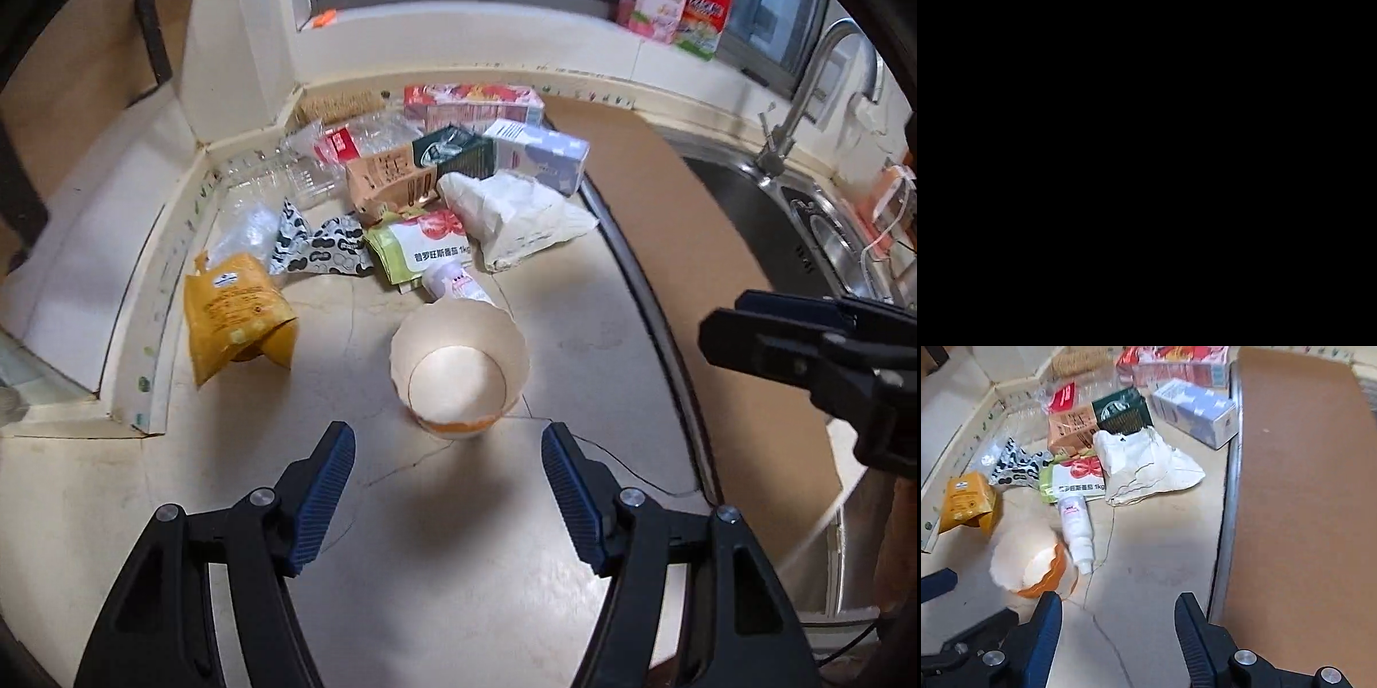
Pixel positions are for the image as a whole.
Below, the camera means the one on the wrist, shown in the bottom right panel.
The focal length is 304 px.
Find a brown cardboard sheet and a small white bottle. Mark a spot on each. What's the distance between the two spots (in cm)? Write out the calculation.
Brown cardboard sheet: at (1307, 484), depth ≈ 21.7 cm
Small white bottle: at (1076, 525), depth ≈ 24.8 cm
Difference in the image plane ≈ 19.9 cm
Depth difference = 24.8 - 21.7 = 3.1 cm
Distance = √(difference in the image plane² + depth difference²) = √(19.9² + 3.1²) = 20.1 cm
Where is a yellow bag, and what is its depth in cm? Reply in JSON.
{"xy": [969, 500], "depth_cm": 27.8}
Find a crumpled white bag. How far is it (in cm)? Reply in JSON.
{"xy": [1142, 465], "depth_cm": 23.7}
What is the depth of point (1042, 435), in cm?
35.3
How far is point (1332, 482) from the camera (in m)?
0.210
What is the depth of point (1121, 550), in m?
0.248
